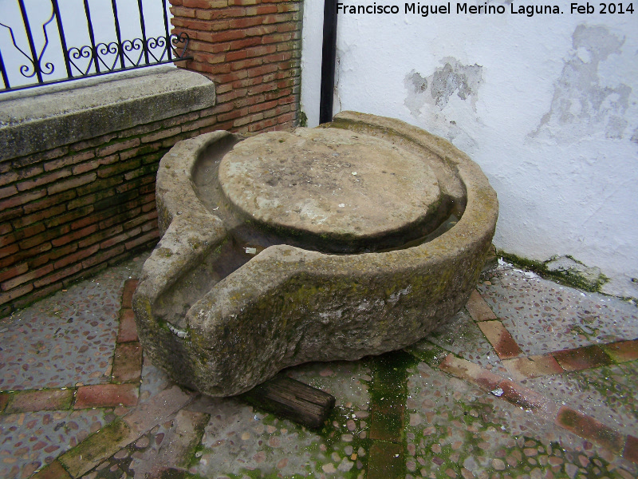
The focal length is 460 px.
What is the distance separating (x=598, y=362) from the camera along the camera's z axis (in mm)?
2543

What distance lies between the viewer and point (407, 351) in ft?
8.34

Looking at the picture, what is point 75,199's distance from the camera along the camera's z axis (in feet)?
9.23

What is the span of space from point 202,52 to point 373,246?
2039mm

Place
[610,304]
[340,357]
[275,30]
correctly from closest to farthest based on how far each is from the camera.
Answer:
1. [340,357]
2. [610,304]
3. [275,30]

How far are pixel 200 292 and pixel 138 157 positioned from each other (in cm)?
140

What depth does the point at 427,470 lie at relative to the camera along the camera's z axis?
1980mm

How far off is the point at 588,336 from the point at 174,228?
242cm

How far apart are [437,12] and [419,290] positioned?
2.03 m

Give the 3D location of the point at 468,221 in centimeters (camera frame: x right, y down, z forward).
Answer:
(78, -9, 239)

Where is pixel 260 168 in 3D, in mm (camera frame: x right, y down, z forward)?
(-340, -414, 2668)

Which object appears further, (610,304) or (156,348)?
(610,304)

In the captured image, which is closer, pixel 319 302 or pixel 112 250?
pixel 319 302

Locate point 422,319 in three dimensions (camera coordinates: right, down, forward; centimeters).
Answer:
(51, 39, 226)

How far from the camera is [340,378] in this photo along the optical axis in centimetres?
237

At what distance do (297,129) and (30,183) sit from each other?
1673mm

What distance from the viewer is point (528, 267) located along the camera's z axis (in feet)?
10.7

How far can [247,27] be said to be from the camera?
3420 mm

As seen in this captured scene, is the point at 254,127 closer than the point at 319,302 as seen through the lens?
No

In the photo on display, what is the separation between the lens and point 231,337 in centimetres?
181

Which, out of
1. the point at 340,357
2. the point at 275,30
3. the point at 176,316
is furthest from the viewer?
the point at 275,30

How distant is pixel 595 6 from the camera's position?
250 centimetres

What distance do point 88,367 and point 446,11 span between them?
3.04 metres
